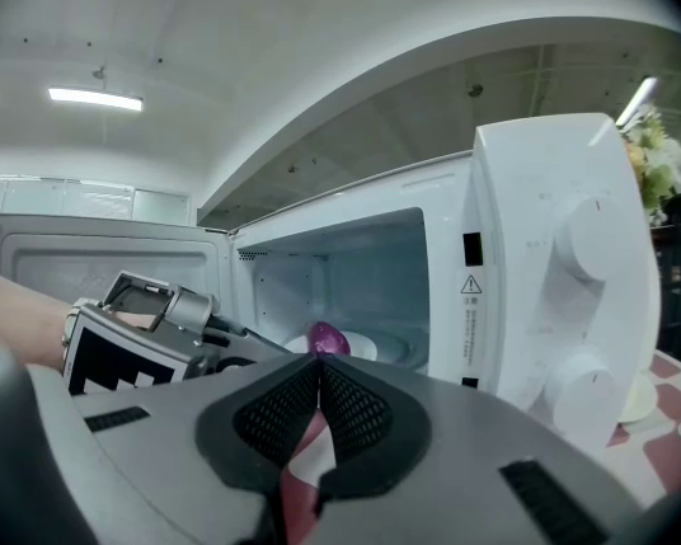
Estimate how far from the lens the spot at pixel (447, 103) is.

~185.7 centimeters

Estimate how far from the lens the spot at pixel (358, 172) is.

~368.0 centimeters

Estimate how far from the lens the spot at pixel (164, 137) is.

~188.5 centimeters

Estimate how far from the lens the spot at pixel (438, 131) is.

~243.2 centimeters

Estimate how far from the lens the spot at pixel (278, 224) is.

~22.4 centimeters

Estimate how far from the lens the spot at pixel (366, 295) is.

~44.2 centimeters

